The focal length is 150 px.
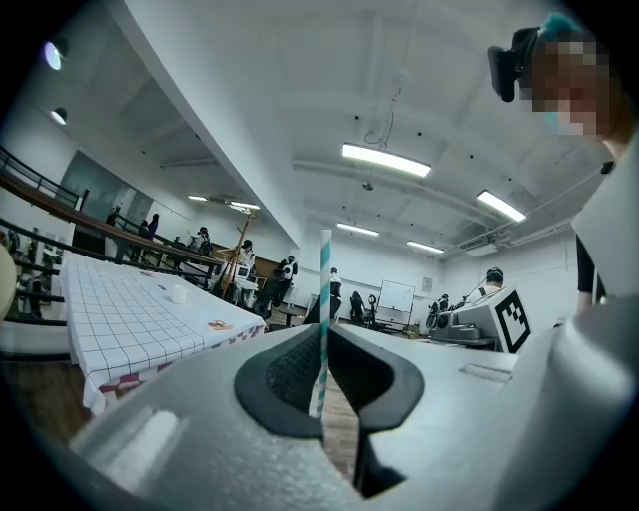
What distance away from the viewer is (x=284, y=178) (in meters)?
2.95

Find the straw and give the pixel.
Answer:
(324, 289)

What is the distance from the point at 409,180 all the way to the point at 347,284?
3651mm

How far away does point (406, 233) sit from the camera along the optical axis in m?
4.67

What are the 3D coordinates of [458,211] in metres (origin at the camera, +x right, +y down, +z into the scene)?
(3.074, -0.933, 2.657)

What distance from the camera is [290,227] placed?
402.1 cm

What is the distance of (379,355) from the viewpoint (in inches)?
2.48

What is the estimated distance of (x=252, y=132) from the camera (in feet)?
5.34

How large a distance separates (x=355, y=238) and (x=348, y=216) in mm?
1044

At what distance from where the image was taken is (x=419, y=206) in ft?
10.95

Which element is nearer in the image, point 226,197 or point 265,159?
point 265,159

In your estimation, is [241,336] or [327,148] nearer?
[241,336]

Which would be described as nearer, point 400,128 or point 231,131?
point 231,131

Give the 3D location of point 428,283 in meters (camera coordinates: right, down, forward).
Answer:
(3.985, 1.183, 4.916)

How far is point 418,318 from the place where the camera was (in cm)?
466.7

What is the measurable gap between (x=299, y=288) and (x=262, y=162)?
4040mm

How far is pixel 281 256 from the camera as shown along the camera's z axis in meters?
5.25

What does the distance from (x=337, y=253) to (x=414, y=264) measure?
2.91 meters
